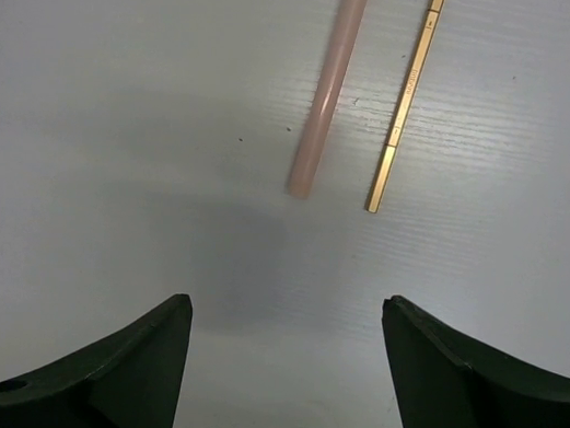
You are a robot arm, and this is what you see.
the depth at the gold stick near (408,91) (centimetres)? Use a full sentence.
The distance between the lens and the gold stick near (408,91) is 24.2 cm.
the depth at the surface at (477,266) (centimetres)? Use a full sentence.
The distance between the lens and the surface at (477,266) is 25.9 cm.
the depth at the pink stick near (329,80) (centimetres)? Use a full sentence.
The distance between the lens and the pink stick near (329,80) is 24.5 cm.
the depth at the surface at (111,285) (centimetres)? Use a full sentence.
The distance between the lens and the surface at (111,285) is 28.0 cm.
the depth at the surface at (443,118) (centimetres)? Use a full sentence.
The distance between the lens and the surface at (443,118) is 24.5 cm.
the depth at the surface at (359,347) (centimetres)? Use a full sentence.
The distance between the lens and the surface at (359,347) is 27.4 cm.
